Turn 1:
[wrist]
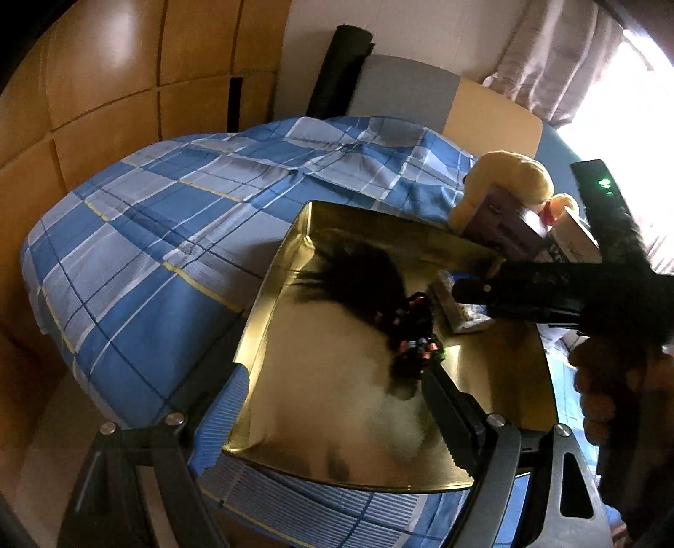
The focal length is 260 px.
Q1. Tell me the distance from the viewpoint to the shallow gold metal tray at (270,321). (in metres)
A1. 0.232

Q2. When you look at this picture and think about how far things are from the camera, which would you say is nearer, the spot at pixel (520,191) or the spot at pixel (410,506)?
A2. spot at pixel (410,506)

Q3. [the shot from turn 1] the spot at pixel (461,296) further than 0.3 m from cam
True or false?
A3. false

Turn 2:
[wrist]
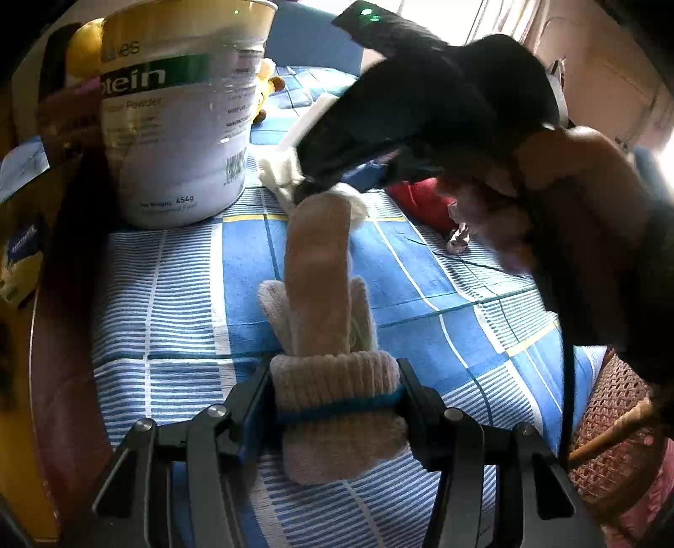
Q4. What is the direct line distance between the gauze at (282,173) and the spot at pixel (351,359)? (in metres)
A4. 0.169

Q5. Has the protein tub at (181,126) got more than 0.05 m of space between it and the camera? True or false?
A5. true

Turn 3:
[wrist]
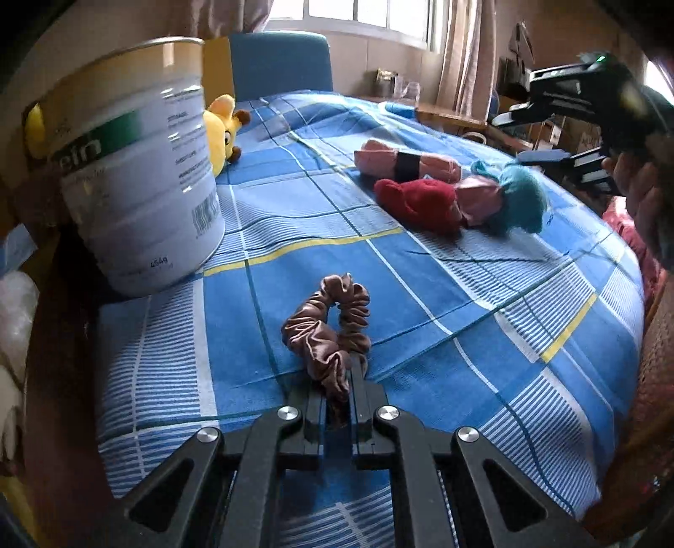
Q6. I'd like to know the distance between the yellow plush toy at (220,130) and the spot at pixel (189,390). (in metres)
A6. 0.256

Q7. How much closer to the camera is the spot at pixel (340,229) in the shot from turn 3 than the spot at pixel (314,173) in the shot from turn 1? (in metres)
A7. 0.223

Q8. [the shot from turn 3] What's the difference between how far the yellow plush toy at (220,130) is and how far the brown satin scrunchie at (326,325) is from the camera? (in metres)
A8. 0.107

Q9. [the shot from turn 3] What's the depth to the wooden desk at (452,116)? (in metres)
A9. 0.787

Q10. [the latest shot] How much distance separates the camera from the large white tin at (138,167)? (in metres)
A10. 0.099

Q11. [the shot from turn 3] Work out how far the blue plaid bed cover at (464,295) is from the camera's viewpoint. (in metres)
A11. 0.160

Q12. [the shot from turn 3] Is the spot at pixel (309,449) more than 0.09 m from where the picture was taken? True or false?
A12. false

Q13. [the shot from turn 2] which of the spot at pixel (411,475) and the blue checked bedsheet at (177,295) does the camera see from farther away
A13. blue checked bedsheet at (177,295)

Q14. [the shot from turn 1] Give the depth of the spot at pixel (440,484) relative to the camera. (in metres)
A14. 0.155

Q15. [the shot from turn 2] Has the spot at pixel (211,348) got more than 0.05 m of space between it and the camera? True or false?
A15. true

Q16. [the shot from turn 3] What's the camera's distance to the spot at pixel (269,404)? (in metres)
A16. 0.108

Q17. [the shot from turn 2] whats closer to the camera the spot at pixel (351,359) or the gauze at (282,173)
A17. spot at pixel (351,359)

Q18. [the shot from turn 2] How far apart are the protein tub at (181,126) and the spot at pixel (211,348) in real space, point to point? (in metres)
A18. 0.127

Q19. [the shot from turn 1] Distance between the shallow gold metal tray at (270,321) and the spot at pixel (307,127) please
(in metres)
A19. 0.611

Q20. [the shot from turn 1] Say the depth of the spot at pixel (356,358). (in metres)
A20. 0.223

